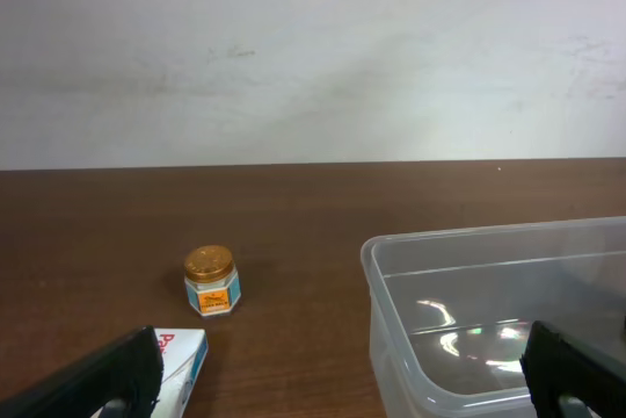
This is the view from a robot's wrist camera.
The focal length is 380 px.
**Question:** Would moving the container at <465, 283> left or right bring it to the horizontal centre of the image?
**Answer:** left

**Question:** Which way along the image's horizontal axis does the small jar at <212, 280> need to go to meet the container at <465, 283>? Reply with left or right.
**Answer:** right

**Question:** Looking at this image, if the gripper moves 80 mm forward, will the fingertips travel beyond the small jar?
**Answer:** nope

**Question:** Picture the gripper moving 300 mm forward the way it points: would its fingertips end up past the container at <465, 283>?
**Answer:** yep

